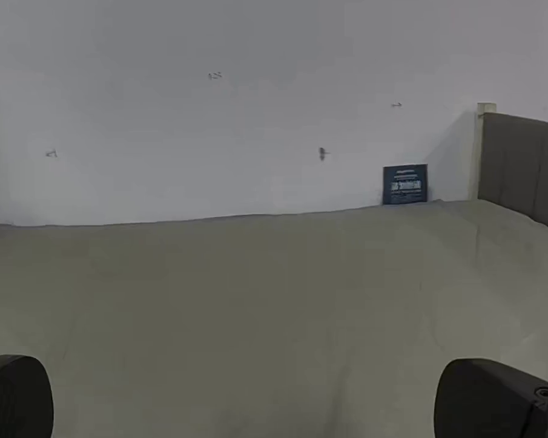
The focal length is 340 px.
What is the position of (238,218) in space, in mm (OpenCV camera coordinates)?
(-114, 0, 1097)

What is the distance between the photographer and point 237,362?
501mm

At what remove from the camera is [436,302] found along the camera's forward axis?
591 mm

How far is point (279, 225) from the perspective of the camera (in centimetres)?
102.0

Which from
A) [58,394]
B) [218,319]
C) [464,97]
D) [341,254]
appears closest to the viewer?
[58,394]

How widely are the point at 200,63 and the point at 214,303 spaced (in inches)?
29.87

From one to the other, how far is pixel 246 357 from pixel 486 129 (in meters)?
1.060

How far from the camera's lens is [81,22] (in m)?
0.915

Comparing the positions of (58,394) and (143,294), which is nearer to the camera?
(58,394)

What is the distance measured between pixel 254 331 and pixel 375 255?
14.59 inches

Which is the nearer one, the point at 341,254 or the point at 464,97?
the point at 341,254

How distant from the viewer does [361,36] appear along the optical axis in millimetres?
1003

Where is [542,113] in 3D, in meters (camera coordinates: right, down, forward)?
(1.133, -0.411, 1.115)

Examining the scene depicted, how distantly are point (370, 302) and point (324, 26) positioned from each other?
85.4cm

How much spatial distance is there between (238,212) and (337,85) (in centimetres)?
54.1

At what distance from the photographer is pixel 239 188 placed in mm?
1150

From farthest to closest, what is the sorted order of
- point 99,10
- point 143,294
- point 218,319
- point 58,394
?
point 99,10 → point 143,294 → point 218,319 → point 58,394

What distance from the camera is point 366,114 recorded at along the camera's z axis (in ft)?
3.589

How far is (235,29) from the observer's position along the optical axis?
3.194 ft

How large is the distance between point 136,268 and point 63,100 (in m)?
0.704

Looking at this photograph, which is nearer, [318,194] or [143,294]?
[143,294]

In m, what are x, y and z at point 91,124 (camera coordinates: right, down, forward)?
(-0.629, -0.321, 1.041)

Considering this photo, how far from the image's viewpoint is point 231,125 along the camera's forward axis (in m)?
1.078
